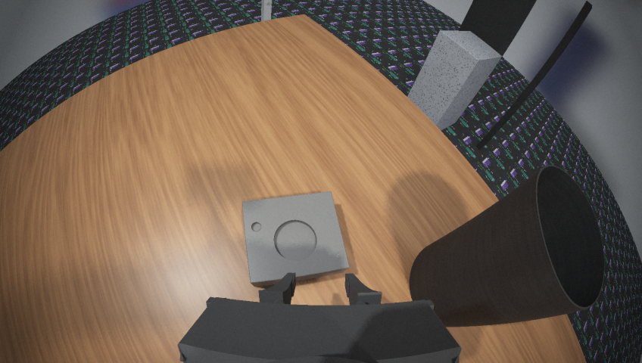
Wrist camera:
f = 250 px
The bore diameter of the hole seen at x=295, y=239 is 4 cm.
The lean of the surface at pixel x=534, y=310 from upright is 0 deg.
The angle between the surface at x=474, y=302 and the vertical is 0 deg.
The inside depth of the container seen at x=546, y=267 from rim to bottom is 16 cm.
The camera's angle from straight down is 31 deg.
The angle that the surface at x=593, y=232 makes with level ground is 90 deg.
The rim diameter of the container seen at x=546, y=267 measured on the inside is 10 cm.
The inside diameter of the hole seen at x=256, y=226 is 1 cm.
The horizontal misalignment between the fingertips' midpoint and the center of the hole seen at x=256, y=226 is 7 cm.
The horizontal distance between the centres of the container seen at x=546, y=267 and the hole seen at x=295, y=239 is 17 cm.
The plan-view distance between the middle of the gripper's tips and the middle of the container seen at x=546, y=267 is 15 cm.
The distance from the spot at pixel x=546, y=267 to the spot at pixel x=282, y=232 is 20 cm.
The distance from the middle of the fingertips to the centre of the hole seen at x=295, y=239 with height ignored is 4 cm.
